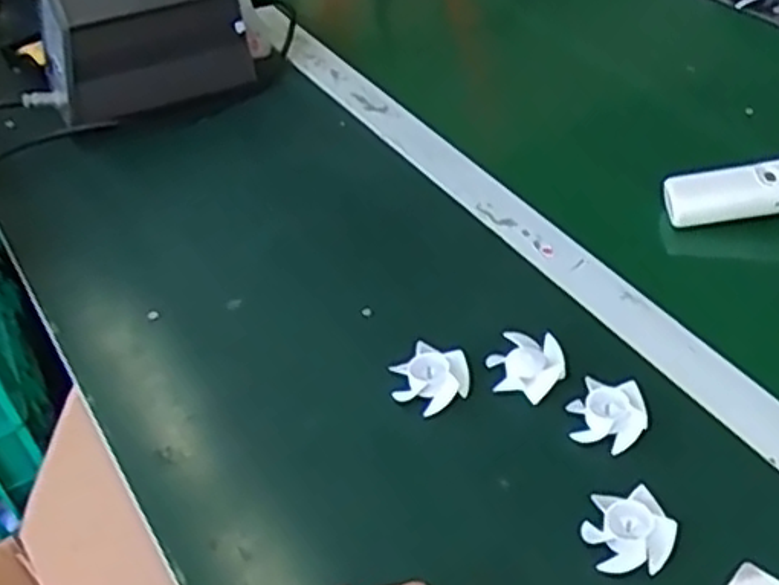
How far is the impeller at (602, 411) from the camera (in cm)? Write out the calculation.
Endpoints: (566, 410), (648, 411)
Physical span ≈ 4.8 cm
Span in pixels = sqrt((648 - 566)^2 + (411 - 410)^2) = 82 px
Focal length ≈ 880 px
Depth = focal length * physical span / span in pixels = 880 * 4.8 / 82 = 51.5 cm
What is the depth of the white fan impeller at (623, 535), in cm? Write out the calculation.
Endpoints: (580, 530), (678, 530)
Physical span ≈ 5.1 cm
Span in pixels = 678 - 580 = 98 px
Depth = focal length * physical span / span in pixels = 880 * 5.1 / 98 = 45.8 cm
